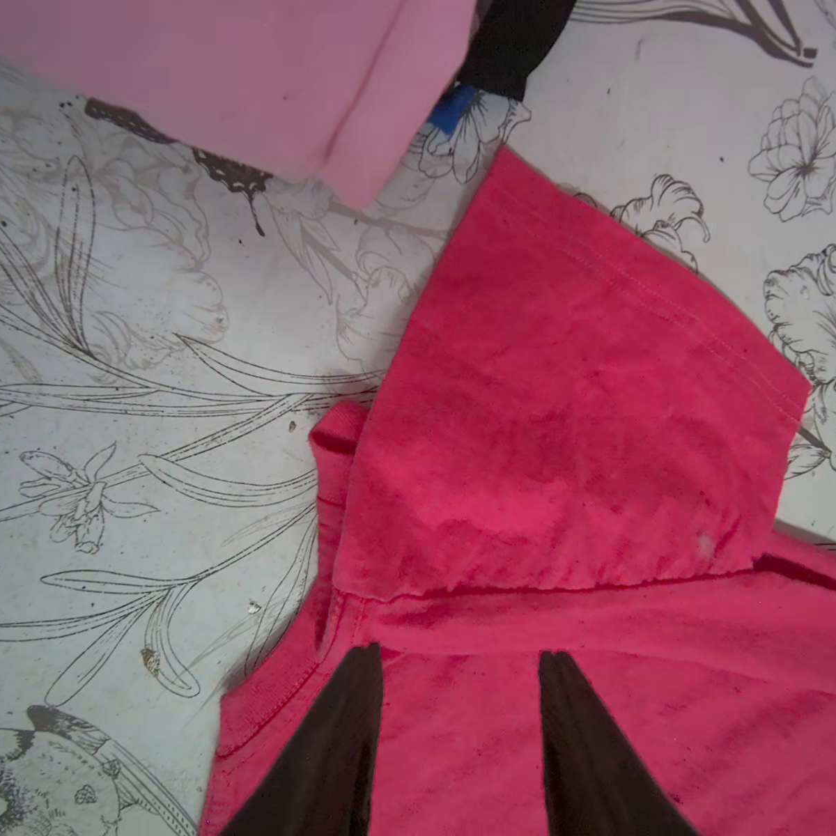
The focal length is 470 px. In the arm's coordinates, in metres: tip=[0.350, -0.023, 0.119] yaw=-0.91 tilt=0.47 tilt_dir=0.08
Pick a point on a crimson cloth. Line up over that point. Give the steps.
Crimson cloth: at (546, 506)
Spot straight below the gripper: (401, 525)
Offset right in the image ≈ 0.061 m
Offset up in the image ≈ 0.003 m
Image right, in the arm's axes = (cos(yaw), sin(yaw)) = (cos(-0.91), sin(-0.91)) = (0.614, -0.790)
Image up, in the arm's axes = (-sin(yaw), cos(yaw)) = (0.790, 0.614)
Move = offset right × image right + offset up × image up = 0.061 × (0.614, -0.790) + 0.003 × (0.790, 0.614) = (0.040, -0.046) m
New position = tip + move = (0.350, -0.023) + (0.040, -0.046) = (0.390, -0.069) m
Length of the move = √(0.040² + (-0.046)²) = 0.061 m
Lined up before the move (within 0.02 m)? 0.061 ≥ 0.02, so no
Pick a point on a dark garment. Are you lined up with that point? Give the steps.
Dark garment: at (513, 42)
Spot straight below the gripper: (401, 525)
Offset right in the image ≈ 0.042 m
Offset up in the image ≈ 0.168 m
Image right, in the arm's axes = (cos(yaw), sin(yaw)) = (cos(-0.91), sin(-0.91)) = (0.614, -0.790)
Image up, in the arm's axes = (-sin(yaw), cos(yaw)) = (0.790, 0.614)
Move = offset right × image right + offset up × image up = 0.042 × (0.614, -0.790) + 0.168 × (0.790, 0.614) = (0.159, 0.070) m
New position = tip + move = (0.350, -0.023) + (0.159, 0.070) = (0.509, 0.047) m
Length of the move = √(0.159² + 0.070²) = 0.174 m
Lined up (within 0.02 m)? 0.174 ≥ 0.02, so no
